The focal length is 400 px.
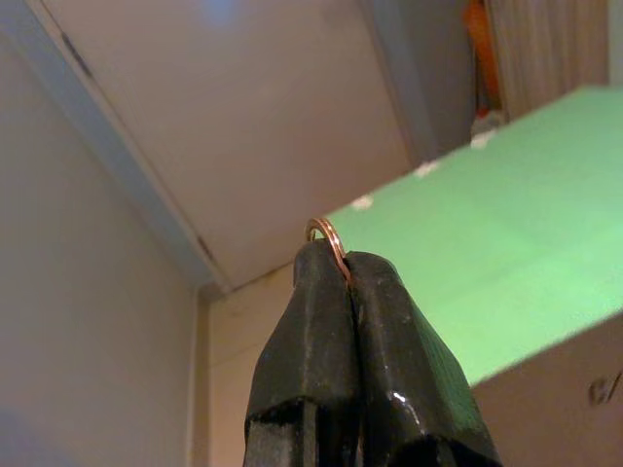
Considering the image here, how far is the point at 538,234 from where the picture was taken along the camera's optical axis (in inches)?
18.45

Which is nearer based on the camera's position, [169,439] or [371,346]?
[371,346]

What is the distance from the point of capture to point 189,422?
38.36 inches

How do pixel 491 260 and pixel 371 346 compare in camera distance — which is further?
pixel 491 260

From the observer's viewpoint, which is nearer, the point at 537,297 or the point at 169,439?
the point at 537,297

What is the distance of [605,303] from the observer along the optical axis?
0.36m

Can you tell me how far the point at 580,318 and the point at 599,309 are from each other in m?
0.02

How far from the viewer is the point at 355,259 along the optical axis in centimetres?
8.6

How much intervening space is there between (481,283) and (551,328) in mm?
93

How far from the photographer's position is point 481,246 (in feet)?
1.62

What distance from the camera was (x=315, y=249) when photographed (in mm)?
92

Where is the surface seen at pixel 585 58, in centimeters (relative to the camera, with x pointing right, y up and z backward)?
(59.8, 39.5, -85.2)

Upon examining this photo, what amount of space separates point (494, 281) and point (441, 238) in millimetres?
117

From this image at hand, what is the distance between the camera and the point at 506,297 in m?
0.41

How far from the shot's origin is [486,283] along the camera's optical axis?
0.44 meters

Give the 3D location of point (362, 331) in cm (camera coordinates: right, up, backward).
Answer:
(0.8, -1.6, -6.5)

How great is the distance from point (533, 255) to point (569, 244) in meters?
0.04

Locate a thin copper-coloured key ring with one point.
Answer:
[334,241]
